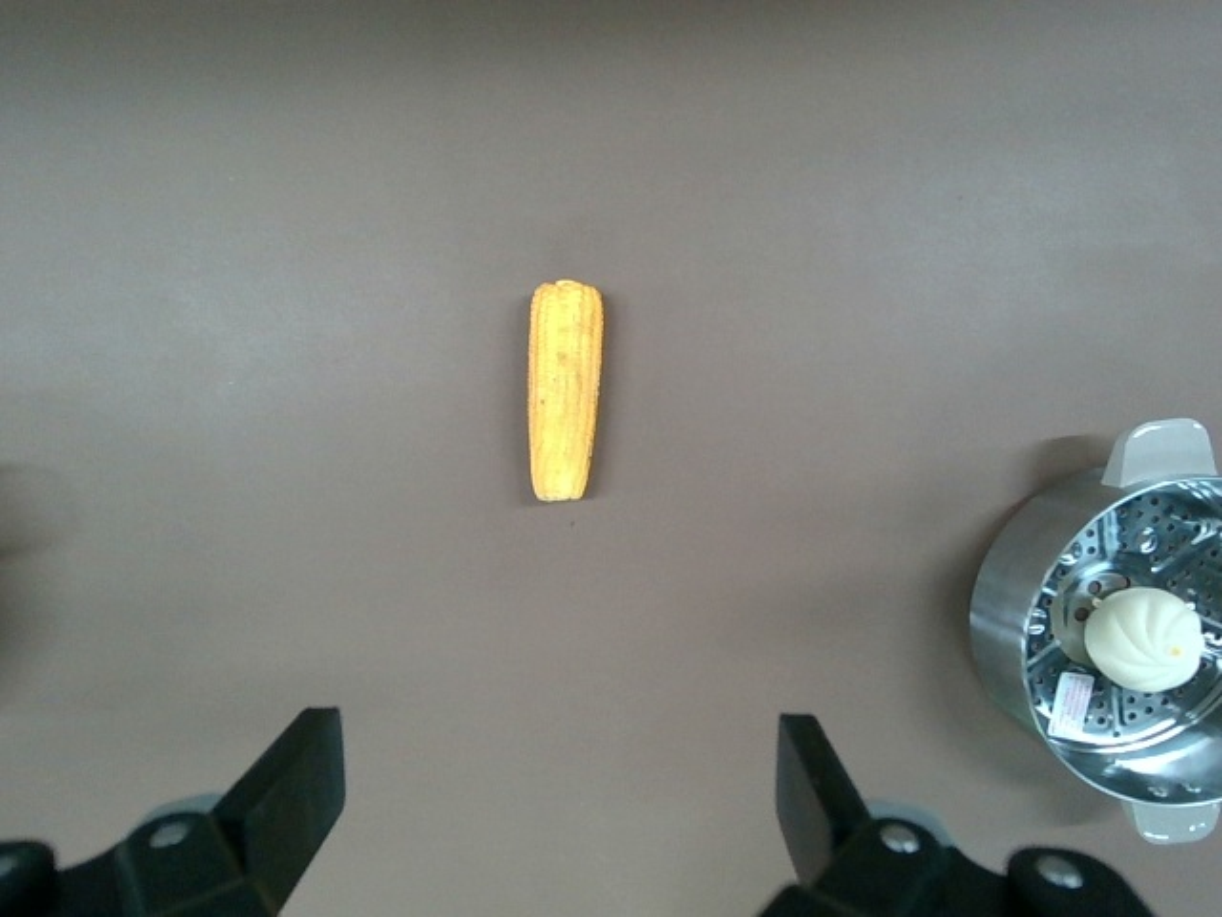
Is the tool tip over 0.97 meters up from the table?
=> no
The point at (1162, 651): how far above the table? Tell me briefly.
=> It's 0.052 meters up.
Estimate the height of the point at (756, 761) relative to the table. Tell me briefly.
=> Its height is 0.000 meters.
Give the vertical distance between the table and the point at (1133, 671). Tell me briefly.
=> It's 0.046 meters up.
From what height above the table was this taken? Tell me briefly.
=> It's 0.562 meters up.
